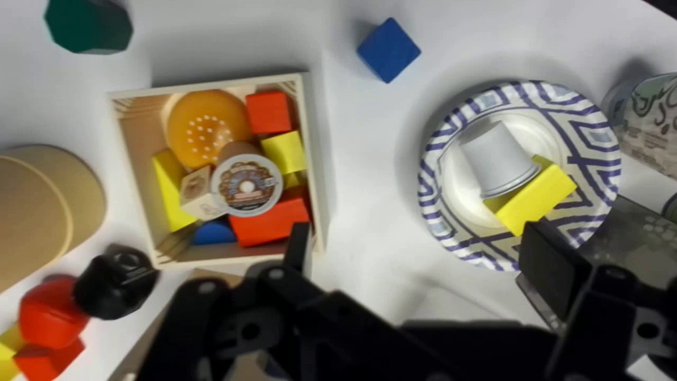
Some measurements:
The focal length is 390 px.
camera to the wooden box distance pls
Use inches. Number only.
10.6
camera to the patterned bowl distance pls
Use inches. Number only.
11.3
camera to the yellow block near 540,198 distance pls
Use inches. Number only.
11.9
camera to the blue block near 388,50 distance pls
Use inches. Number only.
9.7
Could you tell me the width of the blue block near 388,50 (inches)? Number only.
1.2
